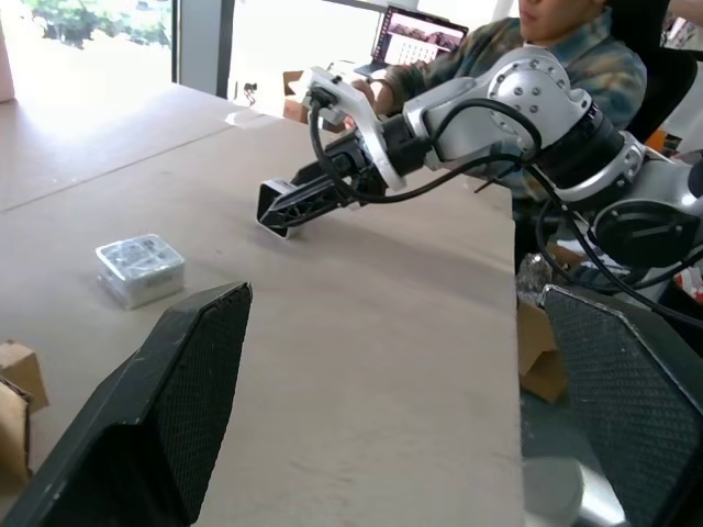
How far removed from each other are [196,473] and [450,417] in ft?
0.638

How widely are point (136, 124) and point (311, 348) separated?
1.290ft

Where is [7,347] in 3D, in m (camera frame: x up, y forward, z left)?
(-0.033, 0.171, 0.139)

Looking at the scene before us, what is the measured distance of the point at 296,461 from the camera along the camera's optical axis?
0.197 meters

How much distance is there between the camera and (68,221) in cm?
31.3

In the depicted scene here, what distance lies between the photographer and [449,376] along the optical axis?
0.267 meters

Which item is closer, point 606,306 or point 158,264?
point 606,306

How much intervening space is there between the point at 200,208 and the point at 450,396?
0.258 m

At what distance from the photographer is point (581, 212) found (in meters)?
0.339

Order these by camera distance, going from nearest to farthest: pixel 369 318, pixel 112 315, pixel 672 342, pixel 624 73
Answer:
1. pixel 672 342
2. pixel 112 315
3. pixel 369 318
4. pixel 624 73

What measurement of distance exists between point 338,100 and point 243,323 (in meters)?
0.241

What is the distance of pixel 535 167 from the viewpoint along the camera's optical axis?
1.065 ft

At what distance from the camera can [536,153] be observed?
12.04 inches

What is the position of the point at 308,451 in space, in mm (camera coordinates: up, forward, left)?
(-88, 203, 21)

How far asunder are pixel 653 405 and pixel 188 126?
562 millimetres

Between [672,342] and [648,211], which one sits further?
[648,211]

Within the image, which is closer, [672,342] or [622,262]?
[672,342]

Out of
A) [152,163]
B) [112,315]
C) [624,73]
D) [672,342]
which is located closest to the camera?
[672,342]

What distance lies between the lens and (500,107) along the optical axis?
0.945 ft

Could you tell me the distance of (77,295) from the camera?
0.252 m

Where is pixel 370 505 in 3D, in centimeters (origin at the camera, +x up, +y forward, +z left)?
(-10.6, 18.8, -0.8)

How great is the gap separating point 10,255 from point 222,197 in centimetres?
17.1

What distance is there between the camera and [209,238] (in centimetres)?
33.6
